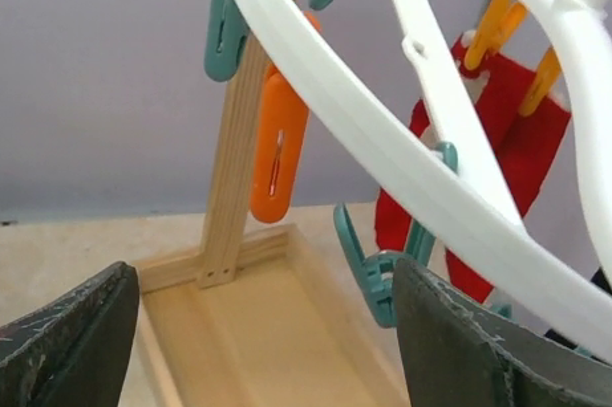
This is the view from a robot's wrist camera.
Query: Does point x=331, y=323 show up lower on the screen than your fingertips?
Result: Yes.
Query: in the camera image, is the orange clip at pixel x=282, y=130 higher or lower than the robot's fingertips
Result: The orange clip at pixel x=282, y=130 is higher in the camera image.
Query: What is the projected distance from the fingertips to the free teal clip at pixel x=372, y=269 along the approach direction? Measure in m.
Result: Still 0.026 m.
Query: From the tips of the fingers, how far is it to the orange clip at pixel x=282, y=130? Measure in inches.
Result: roughly 2.7 in
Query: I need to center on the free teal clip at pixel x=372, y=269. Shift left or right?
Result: Right, I think.
